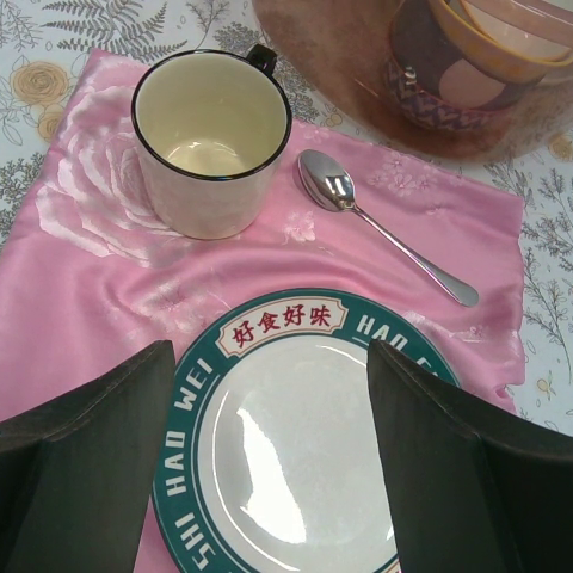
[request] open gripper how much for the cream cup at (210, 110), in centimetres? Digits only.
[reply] 8.3
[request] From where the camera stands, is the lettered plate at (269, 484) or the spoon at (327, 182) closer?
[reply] lettered plate
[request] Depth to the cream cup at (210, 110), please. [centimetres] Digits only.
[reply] 30.9
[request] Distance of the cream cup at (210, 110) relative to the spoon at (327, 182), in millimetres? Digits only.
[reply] 96
